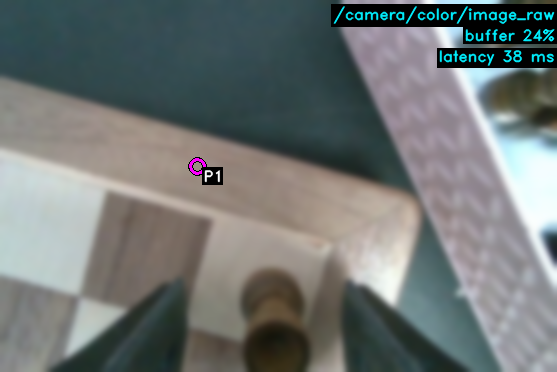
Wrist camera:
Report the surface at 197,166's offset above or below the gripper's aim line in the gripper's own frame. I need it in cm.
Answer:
3.2 centimeters up
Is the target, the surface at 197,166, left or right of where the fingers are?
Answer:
left
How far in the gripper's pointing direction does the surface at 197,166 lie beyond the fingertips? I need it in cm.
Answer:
1.7 centimeters
